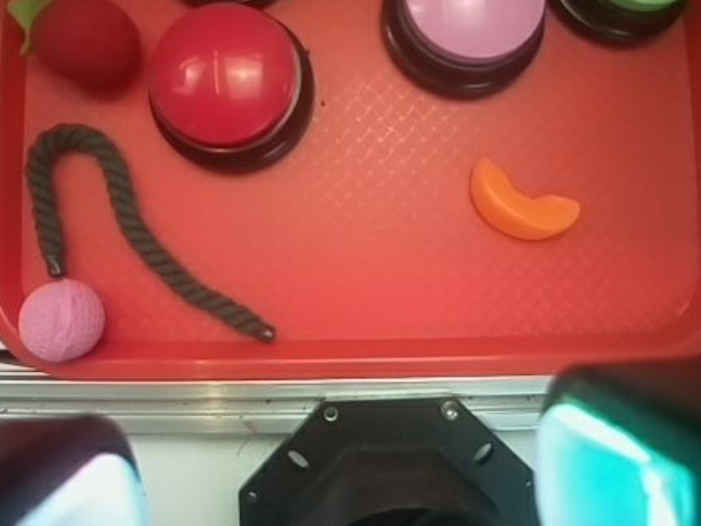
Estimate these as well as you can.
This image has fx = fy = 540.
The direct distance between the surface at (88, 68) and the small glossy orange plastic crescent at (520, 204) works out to 23.4 centimetres.
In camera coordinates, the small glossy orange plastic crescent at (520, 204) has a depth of 27.9 centimetres.
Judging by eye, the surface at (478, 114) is 29.3 centimetres from the camera.
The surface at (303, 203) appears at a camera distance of 28.9 centimetres.
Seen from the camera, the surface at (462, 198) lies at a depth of 29.1 centimetres.
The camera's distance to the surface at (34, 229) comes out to 29.0 centimetres.
